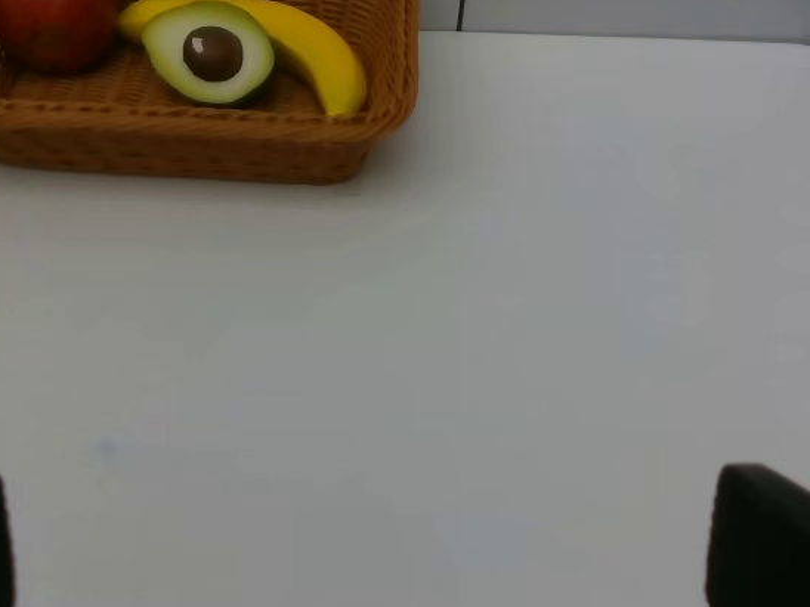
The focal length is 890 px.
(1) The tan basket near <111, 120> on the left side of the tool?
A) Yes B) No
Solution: A
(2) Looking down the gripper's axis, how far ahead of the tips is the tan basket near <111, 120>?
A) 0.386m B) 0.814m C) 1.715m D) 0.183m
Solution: A
